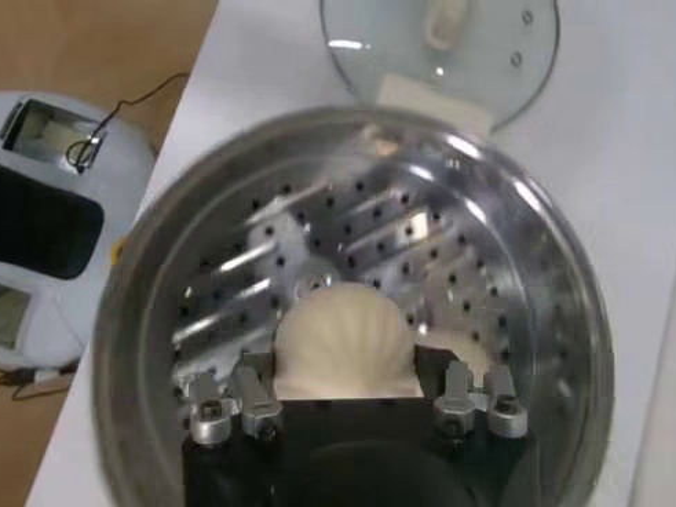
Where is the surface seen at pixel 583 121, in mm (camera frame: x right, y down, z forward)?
(283, -152, 526)

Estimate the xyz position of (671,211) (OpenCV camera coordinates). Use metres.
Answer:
(0.385, -0.048, 0.524)

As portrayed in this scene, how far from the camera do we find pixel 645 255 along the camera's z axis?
0.512 metres

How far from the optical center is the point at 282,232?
1.079 ft

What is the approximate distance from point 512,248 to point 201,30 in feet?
4.143

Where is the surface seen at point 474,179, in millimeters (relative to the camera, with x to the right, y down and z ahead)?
(90, -48, 300)

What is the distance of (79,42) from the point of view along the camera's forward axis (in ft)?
4.127

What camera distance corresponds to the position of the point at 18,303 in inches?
39.34

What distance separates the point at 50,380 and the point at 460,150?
1181 millimetres

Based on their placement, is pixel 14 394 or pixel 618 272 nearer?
pixel 618 272

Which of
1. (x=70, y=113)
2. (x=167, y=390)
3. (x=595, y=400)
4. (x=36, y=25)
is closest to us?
(x=595, y=400)

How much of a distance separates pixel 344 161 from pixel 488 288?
0.141m

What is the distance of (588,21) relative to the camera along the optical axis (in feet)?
1.782

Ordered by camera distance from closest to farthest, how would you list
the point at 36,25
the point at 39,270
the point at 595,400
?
the point at 595,400 < the point at 39,270 < the point at 36,25

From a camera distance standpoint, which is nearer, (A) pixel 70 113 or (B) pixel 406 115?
(B) pixel 406 115

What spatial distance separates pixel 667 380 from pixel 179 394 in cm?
50.6

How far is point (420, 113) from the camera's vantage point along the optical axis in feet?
0.887

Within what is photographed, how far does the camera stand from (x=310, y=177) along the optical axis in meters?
0.336

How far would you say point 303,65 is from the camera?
1.661 feet

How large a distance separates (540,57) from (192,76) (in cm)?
39.1

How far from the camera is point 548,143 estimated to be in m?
0.517

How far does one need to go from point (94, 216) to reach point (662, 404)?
3.270 ft

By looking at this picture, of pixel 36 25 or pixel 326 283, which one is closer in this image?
pixel 326 283
